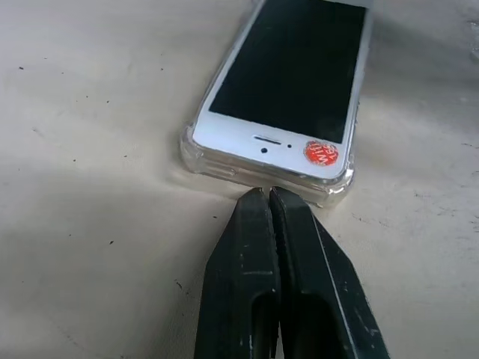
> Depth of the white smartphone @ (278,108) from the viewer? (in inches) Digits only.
4.4
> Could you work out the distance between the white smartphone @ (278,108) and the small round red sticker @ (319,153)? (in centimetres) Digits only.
2.5
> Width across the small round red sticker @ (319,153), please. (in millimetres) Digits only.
11
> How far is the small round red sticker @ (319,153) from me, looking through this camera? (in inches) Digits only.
3.9
